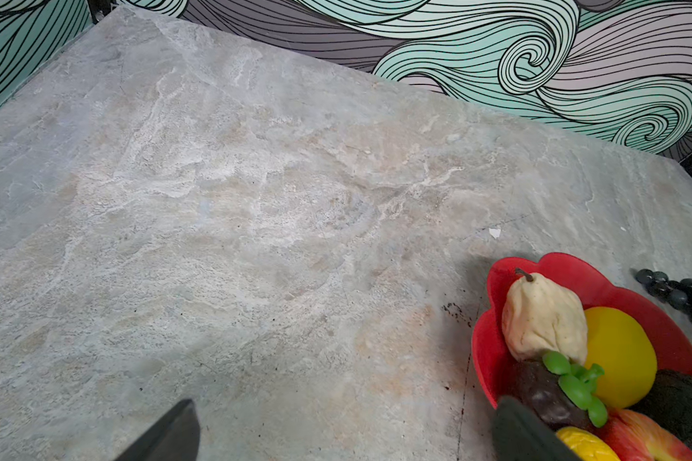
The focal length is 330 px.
<question>State the lateral offset of the fruit bowl @ x=593, y=292 with respect to the gripper tips. [inches]</question>
<answer>Roughly 10.2 inches right for the fruit bowl @ x=593, y=292.</answer>
<question>What distance lies between the wrinkled yellow fruit @ x=587, y=445 and the tips of the gripper? [inches]</question>
<answer>It measures 7.8 inches.</answer>
<question>The fruit bowl @ x=593, y=292: still ahead of the fingertips after they advance 10 inches in the direction they face? (yes/no)</question>
<answer>No.</answer>
